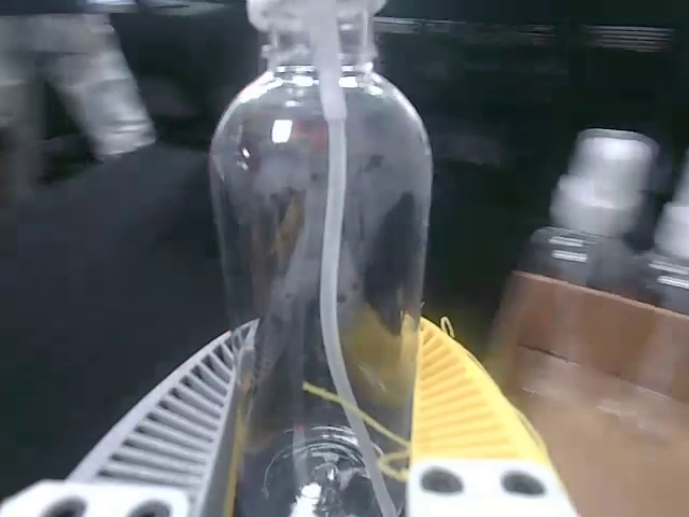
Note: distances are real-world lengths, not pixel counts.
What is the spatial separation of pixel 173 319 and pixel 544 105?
1.017 ft

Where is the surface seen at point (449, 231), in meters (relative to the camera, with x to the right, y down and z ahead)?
(0.100, -0.018, 0.420)

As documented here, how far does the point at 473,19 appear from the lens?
0.345m

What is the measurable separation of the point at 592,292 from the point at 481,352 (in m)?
0.073

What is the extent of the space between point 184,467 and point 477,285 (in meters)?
0.308

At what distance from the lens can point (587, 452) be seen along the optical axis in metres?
0.244

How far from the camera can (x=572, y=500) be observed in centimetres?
22.4

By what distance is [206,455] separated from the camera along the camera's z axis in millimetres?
86

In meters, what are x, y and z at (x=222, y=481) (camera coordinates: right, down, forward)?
(-0.020, 0.041, 0.089)

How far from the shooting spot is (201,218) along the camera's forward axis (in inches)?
17.72

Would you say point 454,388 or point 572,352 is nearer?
point 454,388

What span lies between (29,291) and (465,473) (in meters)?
0.381

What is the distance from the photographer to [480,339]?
316 millimetres

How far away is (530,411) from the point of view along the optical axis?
0.863ft

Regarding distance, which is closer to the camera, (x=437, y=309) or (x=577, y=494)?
(x=577, y=494)

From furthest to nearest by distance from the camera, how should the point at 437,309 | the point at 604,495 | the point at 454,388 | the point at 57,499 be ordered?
the point at 437,309 → the point at 604,495 → the point at 454,388 → the point at 57,499

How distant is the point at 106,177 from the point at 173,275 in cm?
22.0

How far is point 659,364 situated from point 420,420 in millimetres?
238

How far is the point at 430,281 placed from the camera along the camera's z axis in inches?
14.36

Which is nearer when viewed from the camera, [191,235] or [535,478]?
[535,478]

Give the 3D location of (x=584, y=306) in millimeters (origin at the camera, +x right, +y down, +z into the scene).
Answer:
(140, 30, 274)

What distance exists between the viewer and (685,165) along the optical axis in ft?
1.169

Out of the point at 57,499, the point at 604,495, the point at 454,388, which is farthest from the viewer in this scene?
the point at 604,495
